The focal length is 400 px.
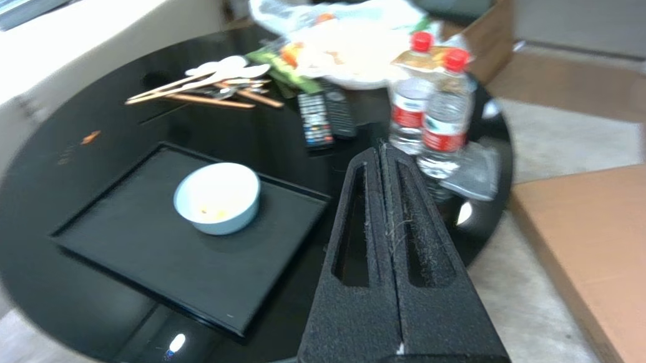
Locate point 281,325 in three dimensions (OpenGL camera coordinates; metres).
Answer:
(-0.050, -0.178, -0.503)

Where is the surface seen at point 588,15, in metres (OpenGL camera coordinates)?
(1.422, 0.892, -2.044)

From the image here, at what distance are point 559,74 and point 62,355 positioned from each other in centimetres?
199.3

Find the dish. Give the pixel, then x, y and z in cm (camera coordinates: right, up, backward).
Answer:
(218, 198), at (-16.4, -2.6, -64.9)

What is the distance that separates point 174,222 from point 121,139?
11.29 inches

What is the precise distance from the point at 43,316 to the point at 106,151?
34.3 cm

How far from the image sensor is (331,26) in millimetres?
898

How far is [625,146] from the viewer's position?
1331 millimetres

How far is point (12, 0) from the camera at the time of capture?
1333 millimetres

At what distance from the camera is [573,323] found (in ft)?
2.974

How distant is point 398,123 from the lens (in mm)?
682

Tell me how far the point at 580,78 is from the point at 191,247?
176.9 cm

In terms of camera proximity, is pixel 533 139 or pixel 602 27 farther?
pixel 602 27

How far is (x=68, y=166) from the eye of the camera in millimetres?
762

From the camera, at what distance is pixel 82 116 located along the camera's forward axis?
889 millimetres

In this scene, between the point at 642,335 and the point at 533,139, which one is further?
the point at 533,139

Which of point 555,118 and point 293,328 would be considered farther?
point 555,118

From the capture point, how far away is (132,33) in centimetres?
131.1
